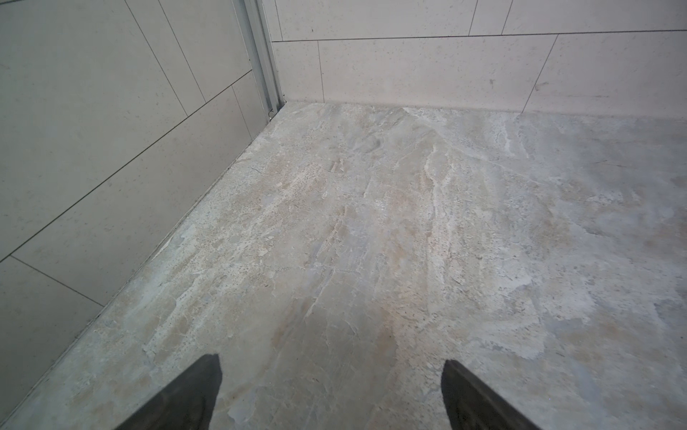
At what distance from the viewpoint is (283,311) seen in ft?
0.611

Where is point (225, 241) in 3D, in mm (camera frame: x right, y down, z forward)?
(-105, 12, 236)

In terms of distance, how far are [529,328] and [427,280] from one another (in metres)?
0.069

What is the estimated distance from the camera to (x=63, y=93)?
20.7 centimetres

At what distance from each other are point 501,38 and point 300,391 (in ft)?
1.410

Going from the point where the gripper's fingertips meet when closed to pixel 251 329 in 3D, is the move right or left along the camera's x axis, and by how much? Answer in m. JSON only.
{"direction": "left", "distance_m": 0.059}

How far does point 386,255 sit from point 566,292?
0.422 ft

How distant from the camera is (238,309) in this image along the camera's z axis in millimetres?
191

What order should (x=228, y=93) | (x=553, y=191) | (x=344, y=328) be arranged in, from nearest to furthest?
(x=344, y=328) → (x=553, y=191) → (x=228, y=93)

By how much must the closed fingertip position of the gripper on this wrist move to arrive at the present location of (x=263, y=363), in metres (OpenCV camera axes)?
(-0.045, 0.035, 0.071)

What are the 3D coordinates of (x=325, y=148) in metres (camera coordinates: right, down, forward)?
(-0.008, -0.099, 0.317)

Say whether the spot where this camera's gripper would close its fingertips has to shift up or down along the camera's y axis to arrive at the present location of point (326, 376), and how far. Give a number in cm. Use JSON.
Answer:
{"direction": "down", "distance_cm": 3.9}

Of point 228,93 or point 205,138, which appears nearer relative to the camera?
point 205,138

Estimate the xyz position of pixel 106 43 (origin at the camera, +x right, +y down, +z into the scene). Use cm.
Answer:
(-21.5, -16.6, 23.0)

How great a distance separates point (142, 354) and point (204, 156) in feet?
0.851

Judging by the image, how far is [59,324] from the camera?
226 mm

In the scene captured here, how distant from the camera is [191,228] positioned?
251mm

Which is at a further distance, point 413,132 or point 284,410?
point 413,132

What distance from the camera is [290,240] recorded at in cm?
22.8

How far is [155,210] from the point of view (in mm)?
295

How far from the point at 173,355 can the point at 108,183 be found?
0.188 meters

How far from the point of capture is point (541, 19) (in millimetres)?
285

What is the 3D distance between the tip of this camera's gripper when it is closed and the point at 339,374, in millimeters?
72

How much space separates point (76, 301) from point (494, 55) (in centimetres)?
55.4

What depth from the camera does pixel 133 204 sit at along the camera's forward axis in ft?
0.892

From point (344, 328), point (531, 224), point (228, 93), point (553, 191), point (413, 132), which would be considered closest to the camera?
point (344, 328)
